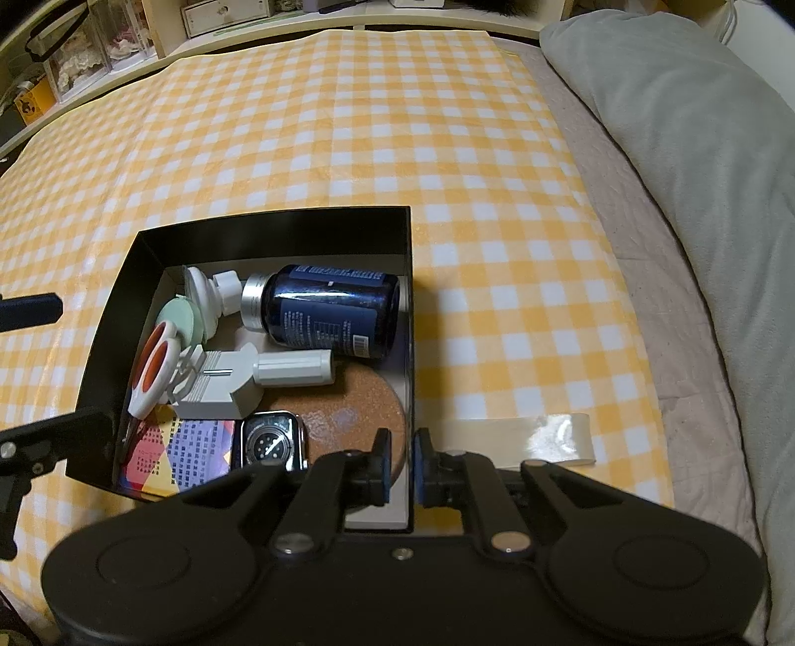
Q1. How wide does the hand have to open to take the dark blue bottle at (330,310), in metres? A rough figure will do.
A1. 0.05

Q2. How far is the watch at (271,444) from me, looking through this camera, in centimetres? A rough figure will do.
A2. 19

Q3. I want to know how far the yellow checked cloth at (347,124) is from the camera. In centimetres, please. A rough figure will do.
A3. 33

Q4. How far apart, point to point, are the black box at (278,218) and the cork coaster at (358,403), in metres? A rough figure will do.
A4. 0.12

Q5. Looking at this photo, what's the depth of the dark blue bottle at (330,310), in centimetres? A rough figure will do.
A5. 20

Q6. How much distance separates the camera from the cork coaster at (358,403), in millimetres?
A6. 214

